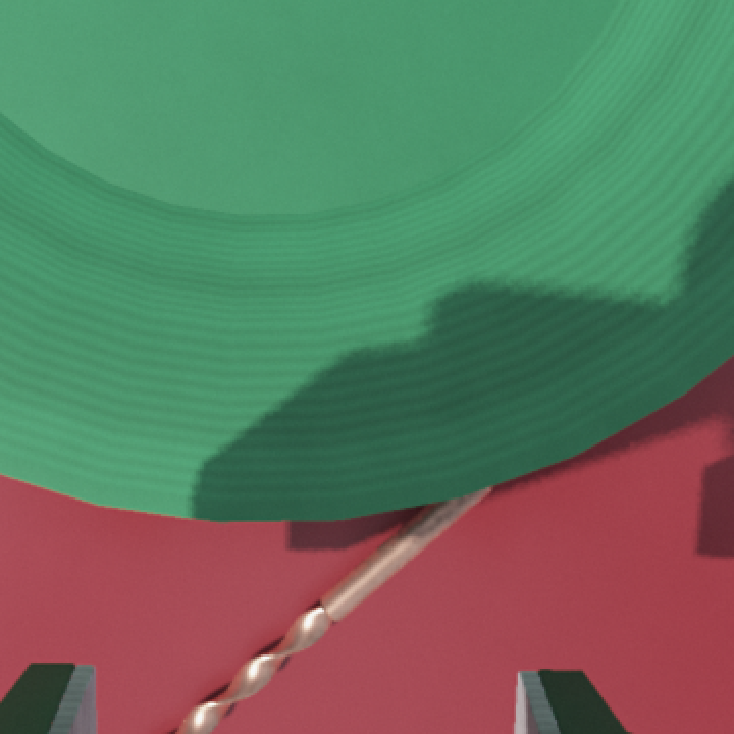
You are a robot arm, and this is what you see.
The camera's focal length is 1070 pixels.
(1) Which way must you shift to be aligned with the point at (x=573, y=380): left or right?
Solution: right
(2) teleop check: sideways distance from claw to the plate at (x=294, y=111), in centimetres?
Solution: 0.2 left
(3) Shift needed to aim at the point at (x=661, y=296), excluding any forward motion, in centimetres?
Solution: 4.9 right, 5.1 up
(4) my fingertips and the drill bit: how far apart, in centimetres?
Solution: 3.0
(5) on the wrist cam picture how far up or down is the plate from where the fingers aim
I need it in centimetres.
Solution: 7.5 up
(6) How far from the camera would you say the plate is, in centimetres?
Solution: 15.2
